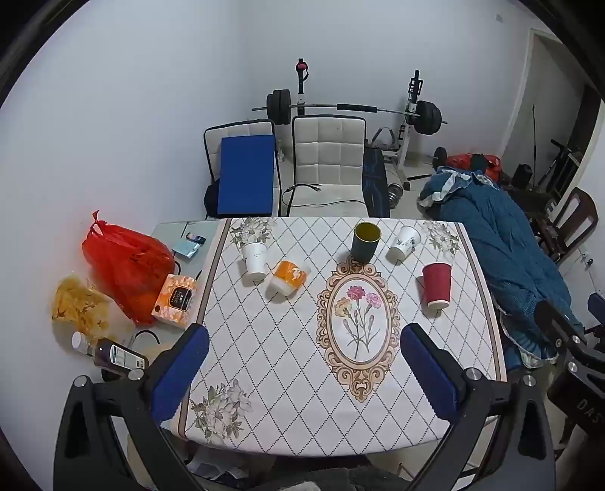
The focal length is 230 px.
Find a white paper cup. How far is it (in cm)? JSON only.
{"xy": [253, 251], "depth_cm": 60.0}
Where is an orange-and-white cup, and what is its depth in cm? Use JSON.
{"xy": [290, 273], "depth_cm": 55.3}
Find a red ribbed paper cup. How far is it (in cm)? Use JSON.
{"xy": [438, 273], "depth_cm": 53.1}
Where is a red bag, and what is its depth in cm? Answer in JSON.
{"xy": [133, 264], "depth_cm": 49.0}
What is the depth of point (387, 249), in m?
0.669
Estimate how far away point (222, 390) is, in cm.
44.9
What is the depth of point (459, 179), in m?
1.413
